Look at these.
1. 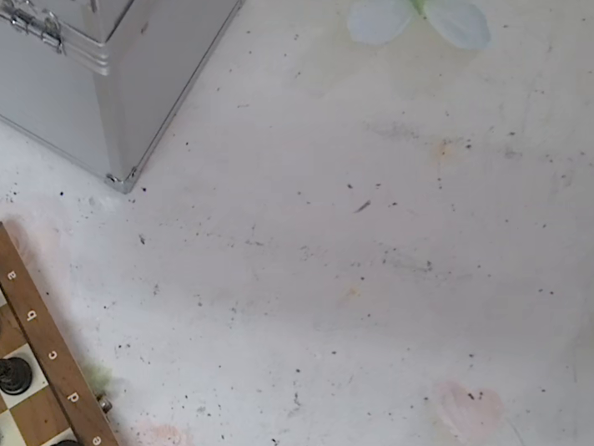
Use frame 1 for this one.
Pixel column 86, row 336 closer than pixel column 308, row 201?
yes
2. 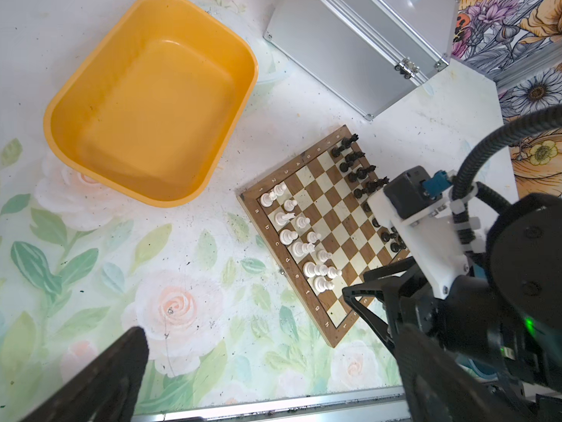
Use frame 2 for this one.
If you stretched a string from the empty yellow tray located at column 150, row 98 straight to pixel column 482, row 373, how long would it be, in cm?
The direct distance between the empty yellow tray located at column 150, row 98 and pixel column 482, row 373 works out to 51.8 cm.
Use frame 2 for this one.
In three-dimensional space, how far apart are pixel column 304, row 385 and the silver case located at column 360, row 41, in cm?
Between pixel column 304, row 385 and the silver case located at column 360, row 41, the distance is 46.7 cm.
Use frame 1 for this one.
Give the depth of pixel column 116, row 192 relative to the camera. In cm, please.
Along the camera's viewing axis, pixel column 116, row 192 is 33.9 cm out.
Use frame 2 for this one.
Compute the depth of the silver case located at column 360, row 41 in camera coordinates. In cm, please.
The range from the camera to the silver case located at column 360, row 41 is 38.0 cm.
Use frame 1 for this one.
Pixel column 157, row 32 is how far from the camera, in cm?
The distance from the camera to pixel column 157, row 32 is 27.5 cm.
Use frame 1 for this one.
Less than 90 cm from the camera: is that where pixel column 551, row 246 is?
yes
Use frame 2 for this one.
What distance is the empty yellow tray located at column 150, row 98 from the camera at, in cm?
Relative to the camera, the empty yellow tray located at column 150, row 98 sits at a depth of 33.4 cm.
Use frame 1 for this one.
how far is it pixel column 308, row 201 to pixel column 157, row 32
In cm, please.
Measured point to point, pixel column 308, row 201 and pixel column 157, row 32 are 13.5 cm apart.
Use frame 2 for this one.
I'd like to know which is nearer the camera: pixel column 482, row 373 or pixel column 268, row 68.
Of the two, pixel column 482, row 373 and pixel column 268, row 68, the one nearest the camera is pixel column 482, row 373.
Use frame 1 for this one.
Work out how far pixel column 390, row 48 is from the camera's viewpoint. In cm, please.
Relative to the camera, pixel column 390, row 48 sits at a depth of 41.2 cm.
